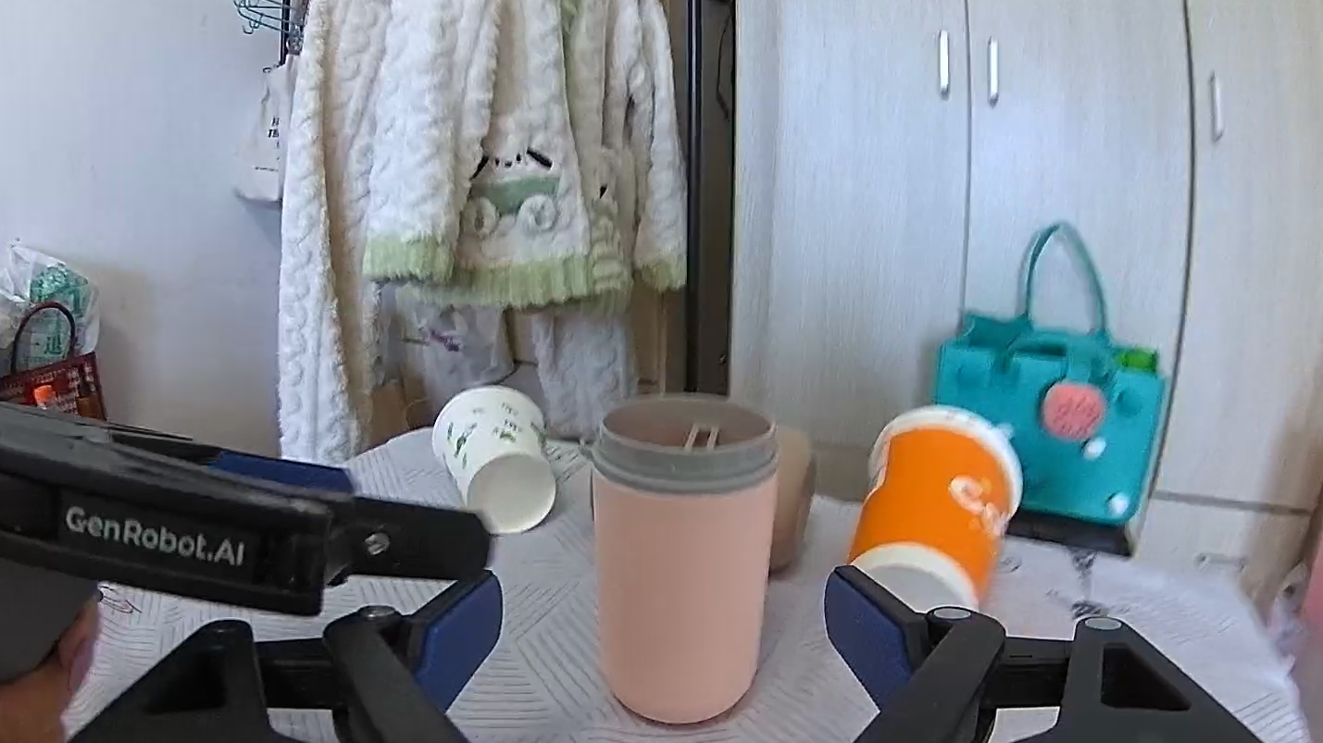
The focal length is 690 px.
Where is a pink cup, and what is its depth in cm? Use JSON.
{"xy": [685, 467], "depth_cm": 20.4}
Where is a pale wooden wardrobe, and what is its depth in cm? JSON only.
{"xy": [1019, 8], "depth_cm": 75.0}
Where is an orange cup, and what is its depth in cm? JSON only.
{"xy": [942, 501], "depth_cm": 28.7}
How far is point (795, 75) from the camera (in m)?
0.91
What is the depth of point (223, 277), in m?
1.23
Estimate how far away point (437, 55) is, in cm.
66.3
